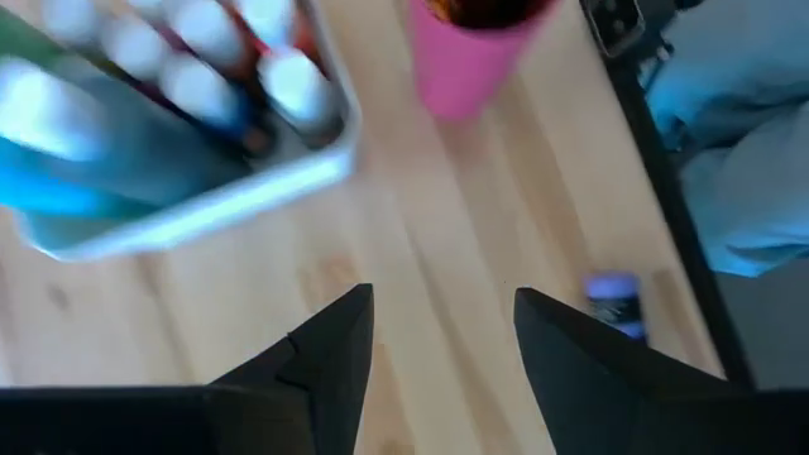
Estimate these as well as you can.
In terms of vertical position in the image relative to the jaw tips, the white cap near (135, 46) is further up.
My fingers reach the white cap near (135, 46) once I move 150mm left, 74mm up and 130mm forward.
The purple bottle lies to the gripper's right.
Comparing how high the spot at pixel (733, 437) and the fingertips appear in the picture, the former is lower.
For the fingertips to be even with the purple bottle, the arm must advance 149mm.
